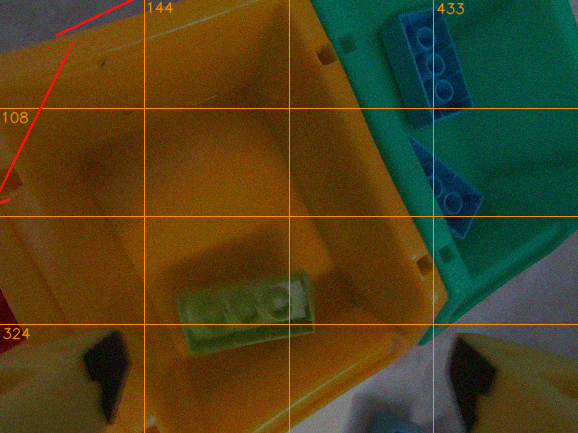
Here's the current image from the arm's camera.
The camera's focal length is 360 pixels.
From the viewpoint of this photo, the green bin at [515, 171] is 8.5 inches away.
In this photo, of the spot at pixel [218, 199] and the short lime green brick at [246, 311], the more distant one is the spot at pixel [218, 199].
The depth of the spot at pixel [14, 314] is 4.0 inches.
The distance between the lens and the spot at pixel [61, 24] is 7.0 inches.
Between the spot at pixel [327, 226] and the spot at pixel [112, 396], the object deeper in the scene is the spot at pixel [327, 226].
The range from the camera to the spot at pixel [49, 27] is 6.9 inches.
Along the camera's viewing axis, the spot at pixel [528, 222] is 8.3 inches out.
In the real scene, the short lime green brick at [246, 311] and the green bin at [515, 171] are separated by 7.2 inches, point to point.
